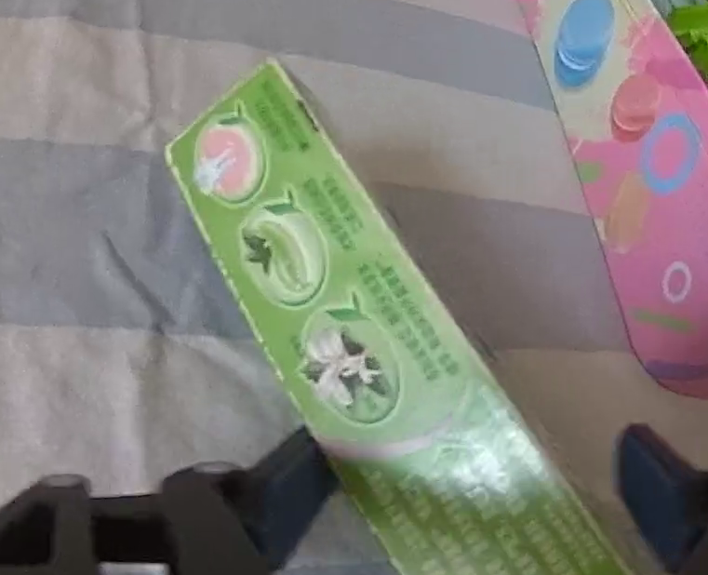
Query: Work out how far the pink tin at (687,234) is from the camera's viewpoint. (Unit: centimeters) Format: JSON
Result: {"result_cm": 20}
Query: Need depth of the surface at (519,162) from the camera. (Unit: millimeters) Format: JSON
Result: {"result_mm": 258}
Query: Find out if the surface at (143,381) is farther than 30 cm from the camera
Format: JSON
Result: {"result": false}
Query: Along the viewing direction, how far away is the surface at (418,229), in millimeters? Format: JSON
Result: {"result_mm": 217}
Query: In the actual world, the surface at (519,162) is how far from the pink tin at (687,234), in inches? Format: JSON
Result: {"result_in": 3}
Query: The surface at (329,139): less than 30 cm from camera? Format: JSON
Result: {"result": true}
